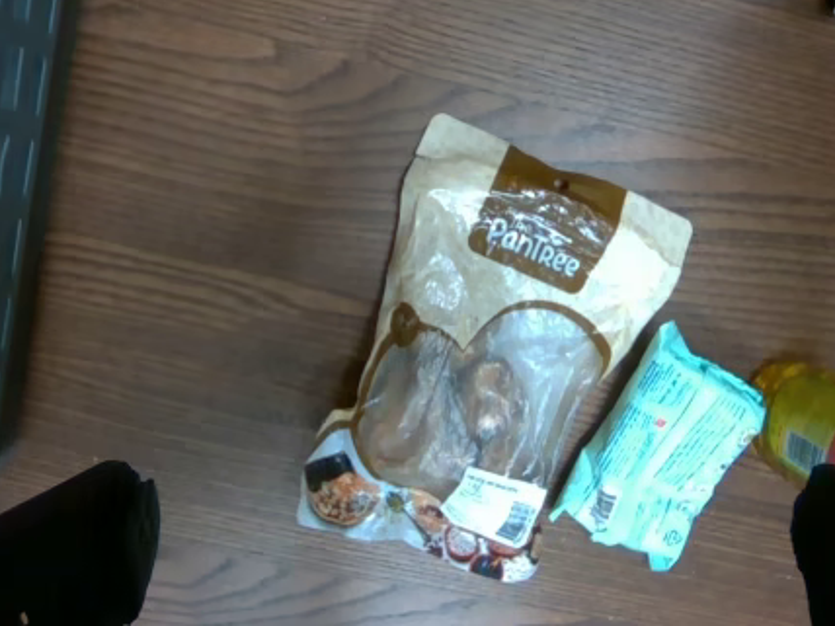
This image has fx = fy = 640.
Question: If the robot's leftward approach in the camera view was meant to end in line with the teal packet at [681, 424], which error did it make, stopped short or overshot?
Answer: overshot

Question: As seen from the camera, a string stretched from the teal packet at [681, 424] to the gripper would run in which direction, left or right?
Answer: left

